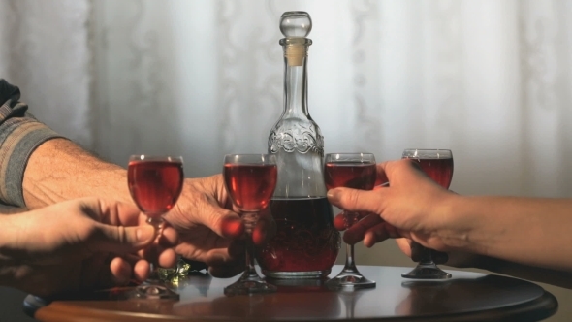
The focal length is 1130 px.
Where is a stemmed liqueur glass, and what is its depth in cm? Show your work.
Pixel: (154, 205)
Opposite edges: (154, 298), (155, 156)
Apparent size = √((155 - 154)² + (298 - 156)²) = 142 px
True size ≈ 13.7 cm
Depth = focal length · true size / apparent size = 1130 · 13.7 / 142 = 109.0 cm
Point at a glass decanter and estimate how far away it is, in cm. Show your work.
Pixel: (298, 173)
Opposite edges: (294, 12), (301, 277)
Apparent size = √((301 - 294)² + (277 - 12)²) = 265 px
True size ≈ 28.7 cm
Depth = focal length · true size / apparent size = 1130 · 28.7 / 265 = 122.4 cm
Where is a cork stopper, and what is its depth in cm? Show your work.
Pixel: (296, 36)
Opposite edges: (295, 65), (296, 12)
Apparent size = √((296 - 295)² + (65 - 12)²) = 53 px
True size ≈ 5.9 cm
Depth = focal length · true size / apparent size = 1130 · 5.9 / 53 = 125.8 cm
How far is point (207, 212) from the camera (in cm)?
116.2
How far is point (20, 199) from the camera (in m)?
1.433
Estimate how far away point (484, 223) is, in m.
1.130
